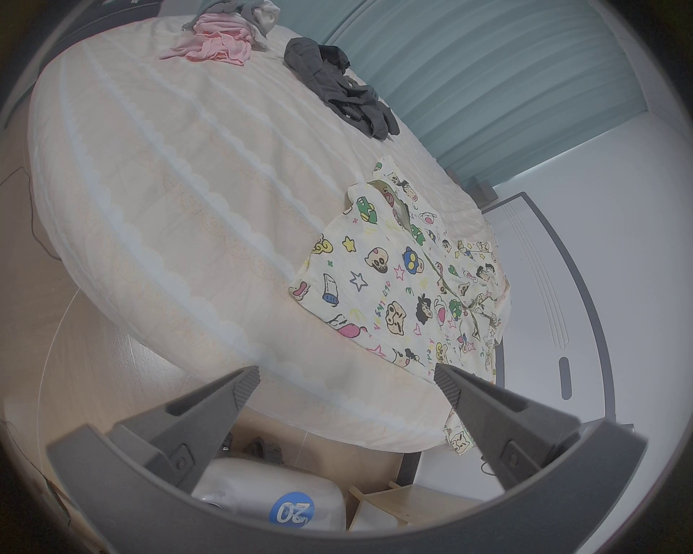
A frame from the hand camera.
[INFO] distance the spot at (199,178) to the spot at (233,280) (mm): 109
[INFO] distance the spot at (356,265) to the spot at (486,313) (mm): 495
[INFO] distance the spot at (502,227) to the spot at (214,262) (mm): 1436
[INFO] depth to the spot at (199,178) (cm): 14
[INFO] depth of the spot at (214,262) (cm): 13
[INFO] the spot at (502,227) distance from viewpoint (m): 0.96
